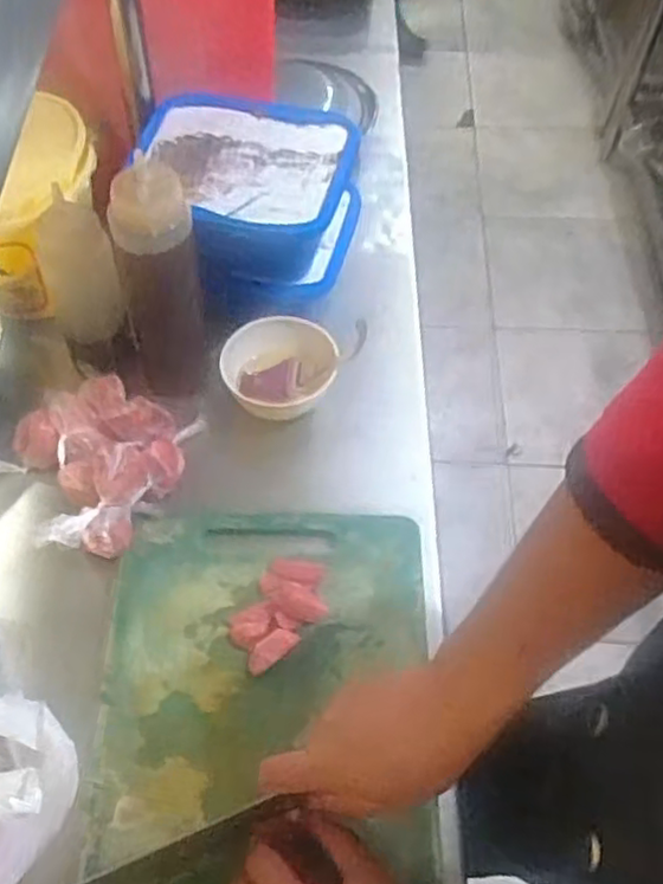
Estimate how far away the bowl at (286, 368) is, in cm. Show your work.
Edges: (217, 368), (340, 368)
Actual size ≈ 11.6 cm
Apparent size = 340 − 217 = 123 px
Focal length ≈ 780 px
Depth = focal length × actual size ÷ apparent size = 780 × 11.6 ÷ 123 = 73.6 cm
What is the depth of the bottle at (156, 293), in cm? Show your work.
Edges: (142, 156), (174, 399)
Actual size ≈ 21.6 cm
Apparent size = √((174 − 142)² + (399 − 156)²) = 245 px
Depth = focal length × actual size ÷ apparent size = 780 × 21.6 ÷ 245 = 68.8 cm
